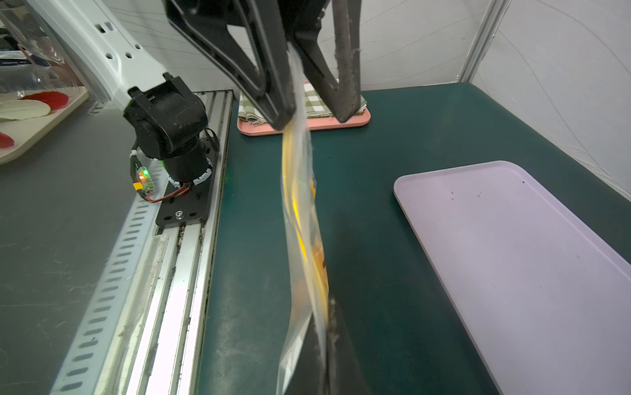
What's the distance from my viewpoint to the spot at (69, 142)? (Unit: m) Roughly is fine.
0.45 m
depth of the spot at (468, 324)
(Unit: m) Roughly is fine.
0.26 m
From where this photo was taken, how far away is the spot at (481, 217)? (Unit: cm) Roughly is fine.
37 cm
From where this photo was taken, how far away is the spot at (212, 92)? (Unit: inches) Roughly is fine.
24 in
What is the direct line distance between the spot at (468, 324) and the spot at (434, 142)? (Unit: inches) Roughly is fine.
14 in
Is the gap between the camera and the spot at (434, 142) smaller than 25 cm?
No
